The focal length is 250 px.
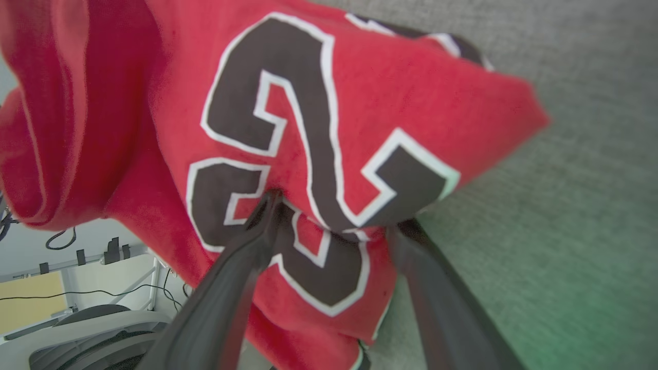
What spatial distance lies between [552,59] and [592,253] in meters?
0.045

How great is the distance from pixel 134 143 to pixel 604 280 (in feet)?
0.670

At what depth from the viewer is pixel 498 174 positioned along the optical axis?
6.5 cm

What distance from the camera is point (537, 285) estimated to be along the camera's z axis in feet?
0.209

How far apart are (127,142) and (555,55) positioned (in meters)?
0.187

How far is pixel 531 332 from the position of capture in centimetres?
6.6

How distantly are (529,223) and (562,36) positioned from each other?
4.3 centimetres

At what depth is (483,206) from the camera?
7.0 centimetres

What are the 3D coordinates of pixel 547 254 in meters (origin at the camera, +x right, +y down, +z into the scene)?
(0.055, 0.018, 0.061)

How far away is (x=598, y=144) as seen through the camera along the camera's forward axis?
5.1 cm

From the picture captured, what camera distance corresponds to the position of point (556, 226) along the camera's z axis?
58 mm

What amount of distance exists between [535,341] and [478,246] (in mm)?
29

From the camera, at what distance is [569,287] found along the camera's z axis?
0.059 meters

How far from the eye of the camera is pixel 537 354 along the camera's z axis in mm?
65

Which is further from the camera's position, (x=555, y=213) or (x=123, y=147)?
(x=123, y=147)

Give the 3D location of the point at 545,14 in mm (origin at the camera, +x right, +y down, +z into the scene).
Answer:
(48, -36, 52)

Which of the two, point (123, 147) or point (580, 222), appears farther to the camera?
point (123, 147)

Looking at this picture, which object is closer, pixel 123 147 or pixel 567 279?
pixel 567 279

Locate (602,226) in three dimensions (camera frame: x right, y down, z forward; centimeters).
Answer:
(6.1, 1.0, 5.2)

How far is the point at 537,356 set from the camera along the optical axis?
0.065m
